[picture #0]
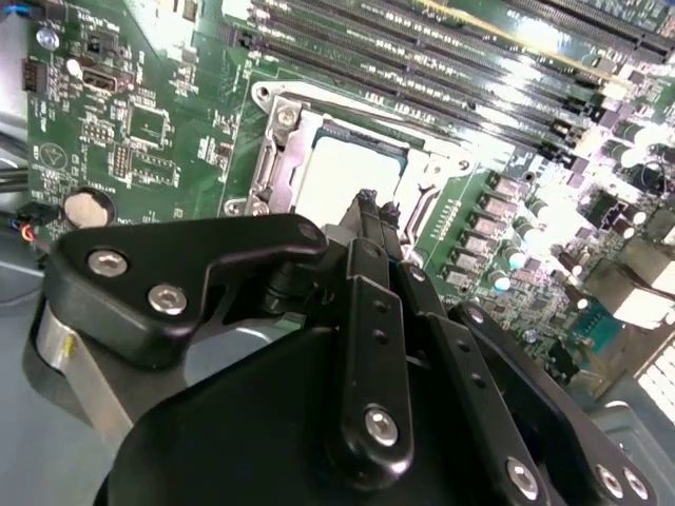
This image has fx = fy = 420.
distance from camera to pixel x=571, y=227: 20.5 cm
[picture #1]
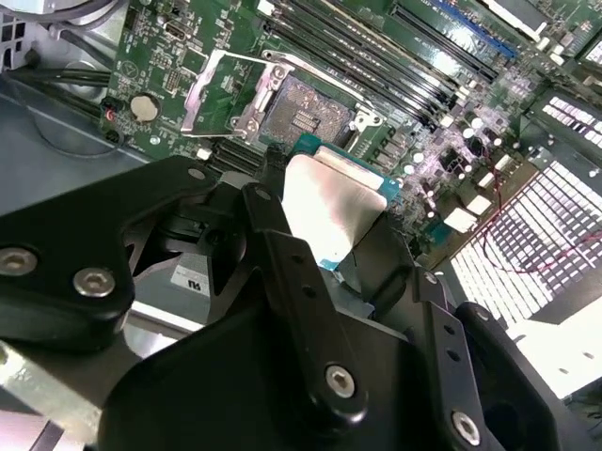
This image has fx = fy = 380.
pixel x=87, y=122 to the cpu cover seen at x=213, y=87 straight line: 11.4 cm
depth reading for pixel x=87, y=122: 30.3 cm
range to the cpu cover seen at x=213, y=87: 27.8 cm
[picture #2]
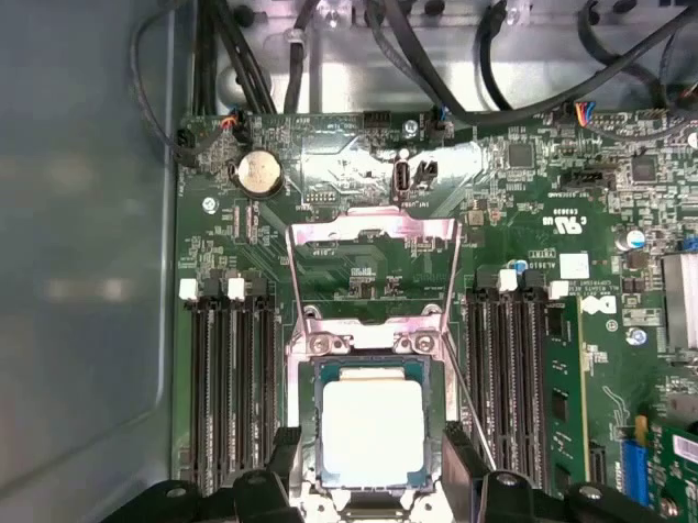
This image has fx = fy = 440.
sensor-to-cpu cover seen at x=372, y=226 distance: 20.0 cm
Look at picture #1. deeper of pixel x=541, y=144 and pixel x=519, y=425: Pixel x=541, y=144
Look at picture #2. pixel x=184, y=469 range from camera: 19.1 cm
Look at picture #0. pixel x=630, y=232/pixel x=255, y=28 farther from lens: Pixel x=630, y=232
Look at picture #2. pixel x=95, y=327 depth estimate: 14.3 cm
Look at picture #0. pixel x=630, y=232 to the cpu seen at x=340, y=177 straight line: 13.8 cm
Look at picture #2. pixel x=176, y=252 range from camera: 20.3 cm
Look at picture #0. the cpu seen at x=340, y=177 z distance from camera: 18.5 cm
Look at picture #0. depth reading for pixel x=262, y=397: 6.7 cm
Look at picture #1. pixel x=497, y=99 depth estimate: 27.8 cm
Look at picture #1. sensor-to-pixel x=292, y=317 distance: 6.9 cm
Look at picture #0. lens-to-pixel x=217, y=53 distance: 16.9 cm
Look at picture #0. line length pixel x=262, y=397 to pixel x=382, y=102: 14.2 cm
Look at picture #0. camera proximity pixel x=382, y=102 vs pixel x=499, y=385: Pixel x=499, y=385
